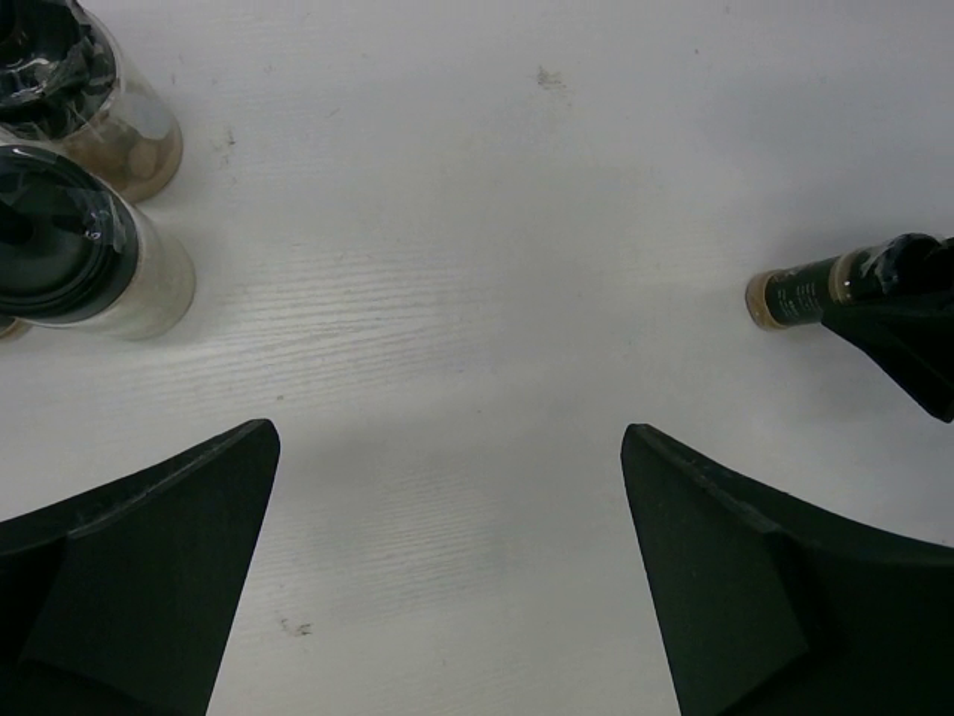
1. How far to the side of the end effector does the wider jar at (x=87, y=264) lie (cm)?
Left 13.3 cm.
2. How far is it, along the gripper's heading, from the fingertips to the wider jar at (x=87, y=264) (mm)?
78 mm.
